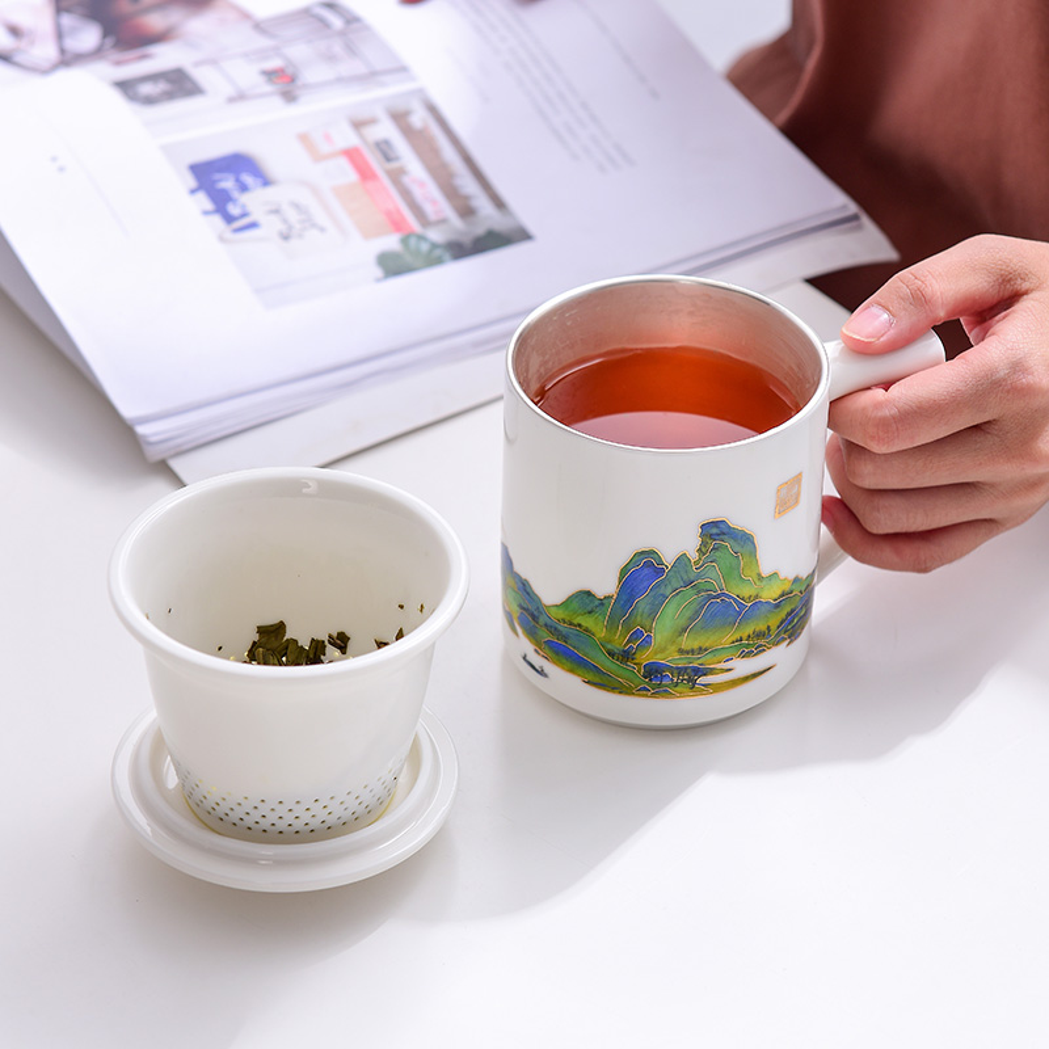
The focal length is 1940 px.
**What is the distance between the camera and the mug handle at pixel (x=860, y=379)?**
52.4 centimetres

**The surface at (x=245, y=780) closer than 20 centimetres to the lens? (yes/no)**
no

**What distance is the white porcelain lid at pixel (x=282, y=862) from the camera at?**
47.7 centimetres

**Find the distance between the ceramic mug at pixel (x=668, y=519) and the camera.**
49.3 centimetres

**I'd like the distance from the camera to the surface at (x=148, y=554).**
47.7 centimetres

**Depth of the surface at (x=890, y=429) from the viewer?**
53.2 centimetres

